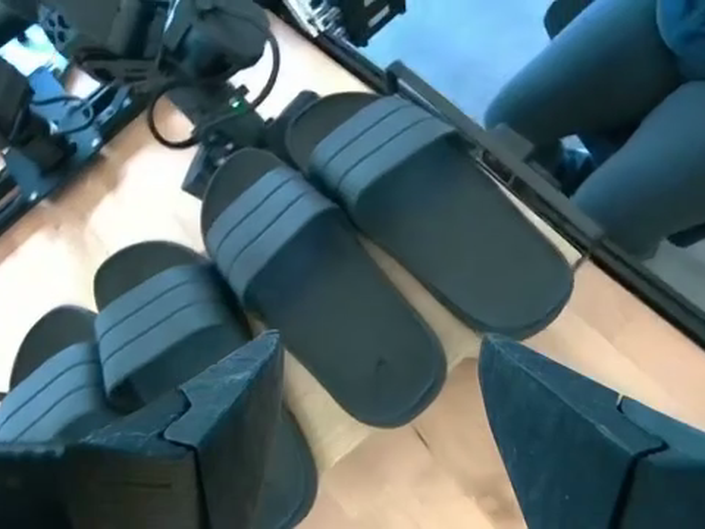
nearer the camera? the seated person at (688, 119) or the black slides at (350, 294)
Answer: black slides
Along the viewing direction, how far away is the point at (200, 353), in meters?
Answer: 0.312
Distance, the point at (46, 379) to the seated person at (688, 119), in meters?
Answer: 0.836
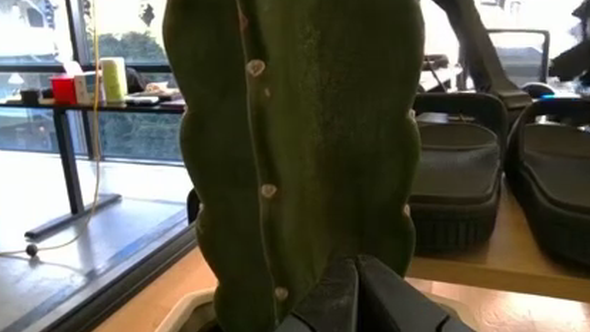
nearer the camera? the point at (512, 329) or the green cactus at (298, 120)
Answer: green cactus at (298, 120)
Along the viewing direction, how far away is the point at (30, 181), in meters?
Answer: 3.746
Distance, the green cactus at (298, 120) to the point at (29, 167), in meters?
Answer: 4.594
